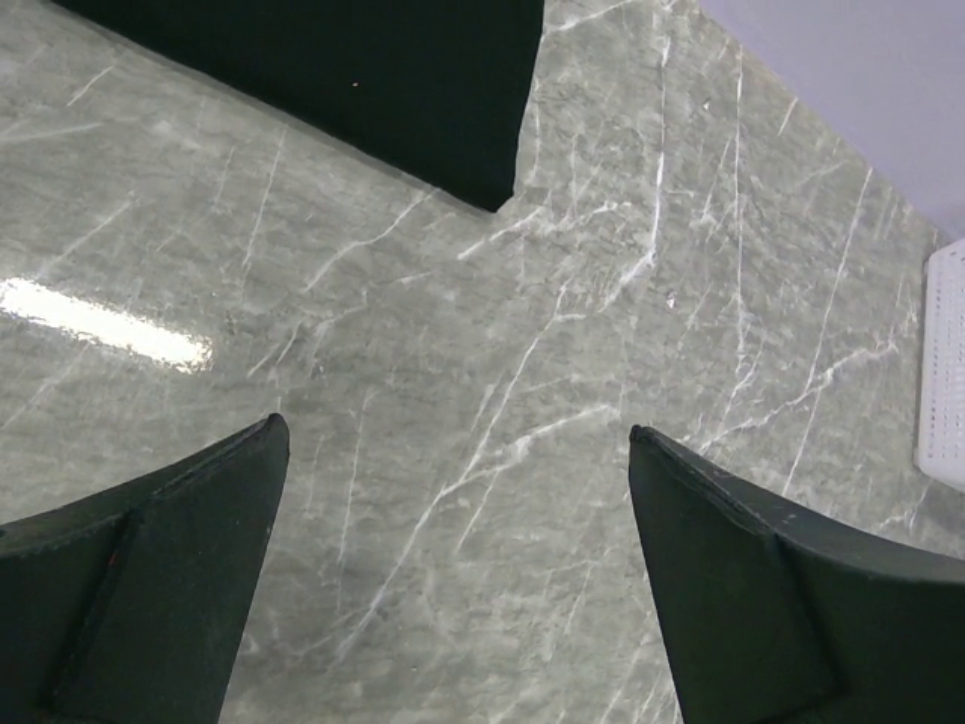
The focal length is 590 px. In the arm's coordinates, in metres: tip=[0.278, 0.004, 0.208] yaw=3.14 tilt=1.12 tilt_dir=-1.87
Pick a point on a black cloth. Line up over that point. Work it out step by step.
Black cloth: at (419, 82)
Where the gripper would land: (280, 446)
Error right in the picture ≈ 0.069 m
Error up in the picture ≈ 0.230 m
Picture right, in the arm's axes = (cos(yaw), sin(yaw)) = (cos(3.14), sin(3.14)) = (-1.000, 0.002)
Picture up, in the arm's axes = (-sin(yaw), cos(yaw)) = (-0.002, -1.000)
Move = error right × picture right + error up × picture up = 0.069 × (-1.000, 0.002) + 0.230 × (-0.002, -1.000) = (-0.069, -0.230) m
Goal = tip + move = (0.278, 0.004) + (-0.069, -0.230) = (0.209, -0.226) m
Distance to move = √((-0.069)² + (-0.230)²) = 0.240 m
Lined up already (within 0.02 m)? 0.240 ≥ 0.02, so no
